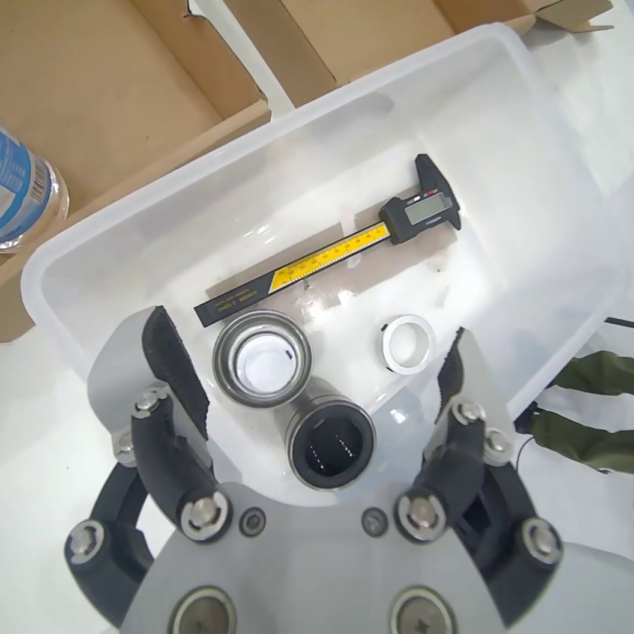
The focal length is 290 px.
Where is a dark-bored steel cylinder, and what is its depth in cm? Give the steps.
Pixel: (328, 442)
Opposite edges: (291, 466), (358, 406)
Size in the image = sqrt((358 - 291)^2 + (466 - 406)^2) = 90 px
Real size: about 4.7 cm
Distance = focal length * real size / size in the image = 290 * 4.7 / 90 = 15.1 cm
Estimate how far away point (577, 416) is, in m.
1.295
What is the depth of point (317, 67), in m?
0.175
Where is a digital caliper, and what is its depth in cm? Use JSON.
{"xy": [344, 249], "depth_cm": 22.4}
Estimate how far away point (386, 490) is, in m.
0.064
